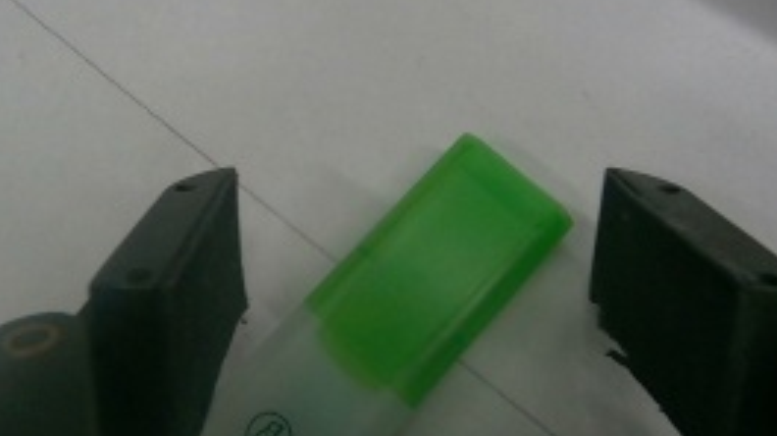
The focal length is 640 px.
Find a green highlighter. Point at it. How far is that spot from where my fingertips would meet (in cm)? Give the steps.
Where the fingertips would meet: pixel (411, 213), depth ≈ 11.2 cm
Green highlighter: pixel (316, 402), depth ≈ 9.4 cm
Forward = object depth − fingertip depth = 9.4 − 11.2 = -1.8 cm
Right of the fingertips ≈ -1.5 cm
Down from the fingertips ≈ 2.7 cm
Distance = √(forward² + right² + down²) = √((-1.8)² + (-1.5)² + 2.7²) = 3.6 cm
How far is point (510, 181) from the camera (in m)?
0.103
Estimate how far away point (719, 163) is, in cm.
11.5
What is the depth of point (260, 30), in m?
0.130
